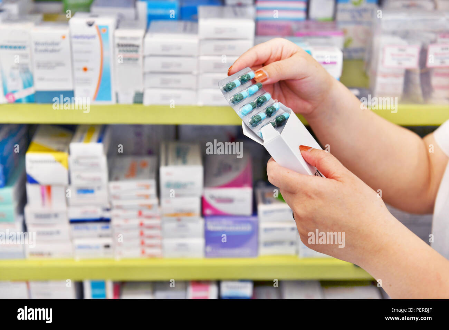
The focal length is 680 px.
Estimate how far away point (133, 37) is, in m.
0.905
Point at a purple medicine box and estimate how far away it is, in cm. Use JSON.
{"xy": [233, 237], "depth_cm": 103.1}
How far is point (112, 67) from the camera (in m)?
0.919
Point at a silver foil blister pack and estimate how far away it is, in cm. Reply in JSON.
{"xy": [253, 102], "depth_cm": 67.3}
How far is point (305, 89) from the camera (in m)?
0.776
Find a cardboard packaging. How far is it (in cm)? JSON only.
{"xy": [94, 56], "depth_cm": 91.1}
